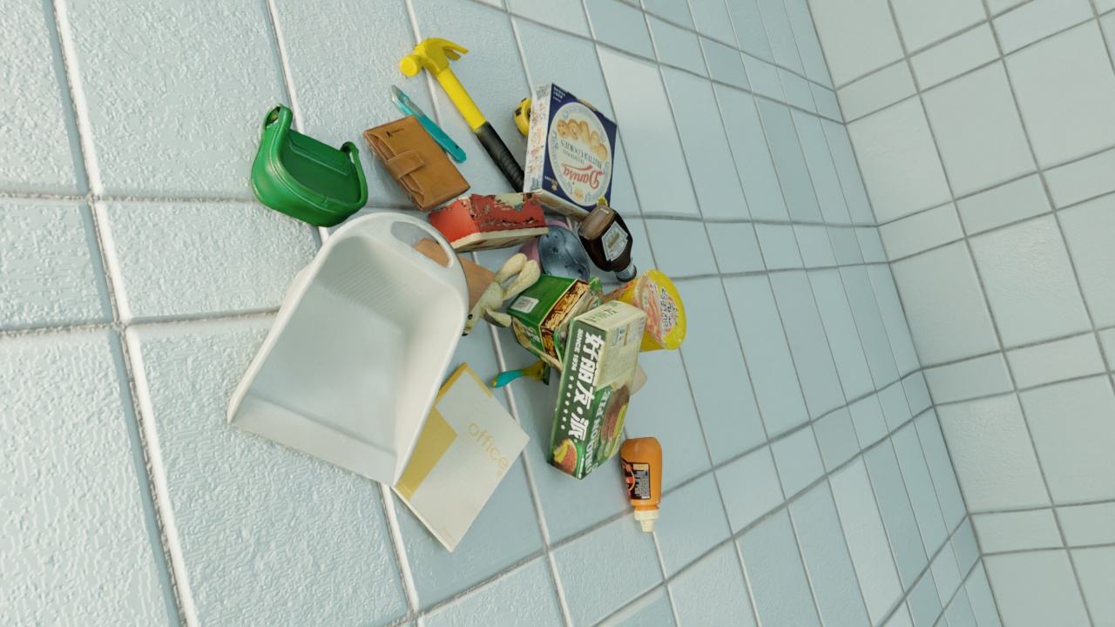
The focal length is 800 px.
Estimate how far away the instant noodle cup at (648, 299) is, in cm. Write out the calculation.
Endpoints: (631, 279), (678, 348)
Actual size ~ 13.9 cm
Size in pixels = sqrt((678 - 631)**2 + (348 - 279)**2) = 83 px
Depth = focal length * actual size / size in pixels = 800 * 13.9 / 83 = 134.0 cm
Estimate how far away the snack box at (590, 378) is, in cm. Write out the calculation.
Endpoints: (611, 300), (580, 479)
Actual size ~ 26.0 cm
Size in pixels = sqrt((611 - 580)**2 + (479 - 300)**2) = 182 px
Depth = focal length * actual size / size in pixels = 800 * 26.0 / 182 = 114.3 cm
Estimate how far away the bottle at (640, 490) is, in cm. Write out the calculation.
Endpoints: (643, 437), (643, 531)
Actual size ~ 15.0 cm
Size in pixels = 531 - 437 = 94 px
Depth = focal length * actual size / size in pixels = 800 * 15.0 / 94 = 127.7 cm
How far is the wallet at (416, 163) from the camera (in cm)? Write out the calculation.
Endpoints: (385, 123), (447, 201)
Actual size ~ 13.6 cm
Size in pixels = sqrt((447 - 385)**2 + (201 - 123)**2) = 100 px
Depth = focal length * actual size / size in pixels = 800 * 13.6 / 100 = 108.8 cm
